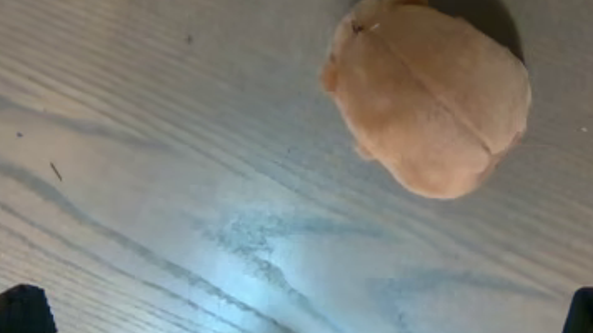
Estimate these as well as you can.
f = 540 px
The distance from the surface at (382, 303) to the surface at (87, 147) is 8.3 inches.
Seen from the camera, the surface at (102, 242) lies at a depth of 14.0 inches.
A string stretched from the surface at (244, 167) to the surface at (242, 312) would measure 3.6 inches.
As far as I can tell, the surface at (382, 303) is 13.4 inches from the camera.
In this image, the depth of the surface at (15, 12) is roughly 13.7 inches.
